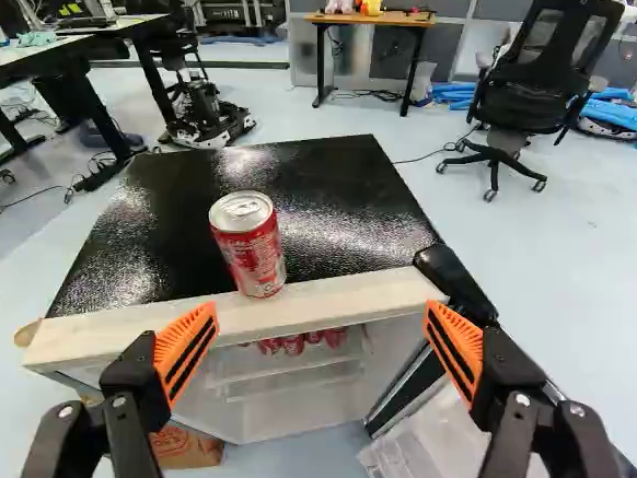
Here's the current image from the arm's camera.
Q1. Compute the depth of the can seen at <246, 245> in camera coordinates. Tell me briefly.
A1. The can seen at <246, 245> appears at a camera distance of 22.5 cm.

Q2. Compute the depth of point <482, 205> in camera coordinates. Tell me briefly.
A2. Point <482, 205> appears at a camera distance of 163.8 cm.

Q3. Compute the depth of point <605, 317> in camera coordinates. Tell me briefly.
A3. Point <605, 317> appears at a camera distance of 109.7 cm.

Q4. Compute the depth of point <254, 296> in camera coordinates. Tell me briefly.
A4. Point <254, 296> appears at a camera distance of 28.0 cm.

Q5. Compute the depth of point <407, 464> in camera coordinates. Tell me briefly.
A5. Point <407, 464> appears at a camera distance of 38.4 cm.

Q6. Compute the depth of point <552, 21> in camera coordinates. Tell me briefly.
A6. Point <552, 21> appears at a camera distance of 120.6 cm.

